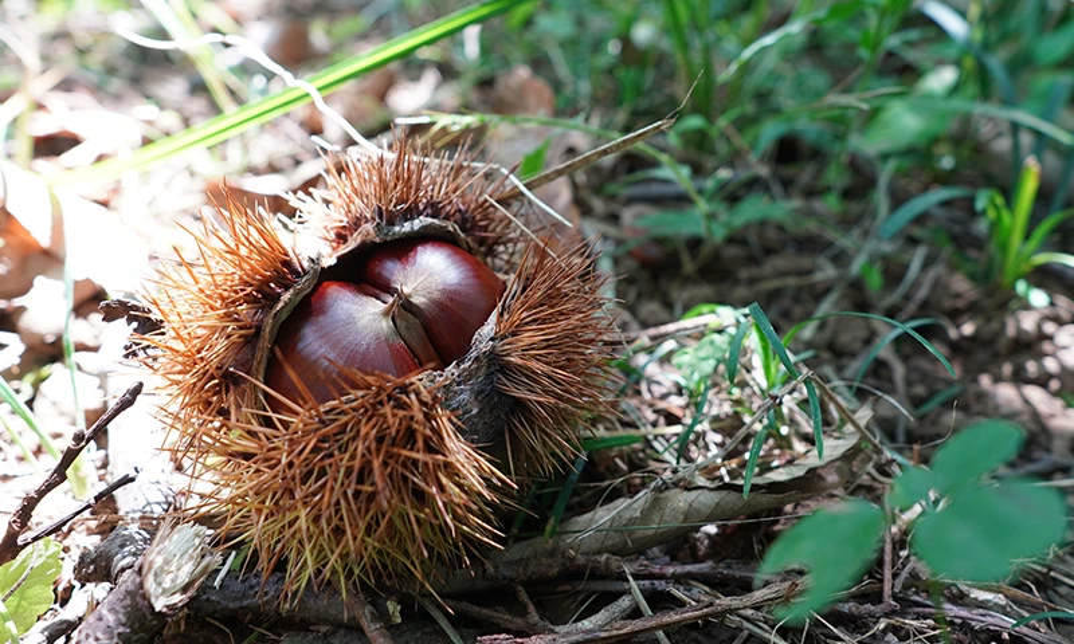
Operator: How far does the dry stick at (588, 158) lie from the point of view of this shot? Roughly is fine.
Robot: about 259 mm
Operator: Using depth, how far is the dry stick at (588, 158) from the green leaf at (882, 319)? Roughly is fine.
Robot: about 75 mm
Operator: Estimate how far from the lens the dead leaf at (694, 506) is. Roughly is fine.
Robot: about 236 mm
